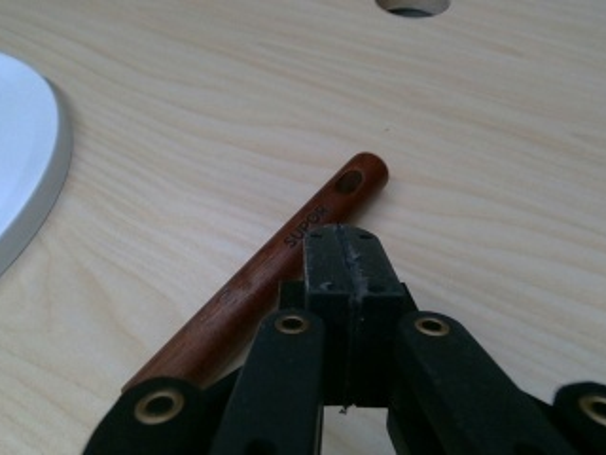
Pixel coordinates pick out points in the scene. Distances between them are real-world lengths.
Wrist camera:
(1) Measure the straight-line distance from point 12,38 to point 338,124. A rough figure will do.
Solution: 22 centimeters
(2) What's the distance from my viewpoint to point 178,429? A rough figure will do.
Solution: 5 centimeters
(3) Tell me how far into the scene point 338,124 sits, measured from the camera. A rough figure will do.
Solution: 20 centimeters
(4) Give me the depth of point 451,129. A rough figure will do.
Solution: 19 centimeters
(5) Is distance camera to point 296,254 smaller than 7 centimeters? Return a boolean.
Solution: False
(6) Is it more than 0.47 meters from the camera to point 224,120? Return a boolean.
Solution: False
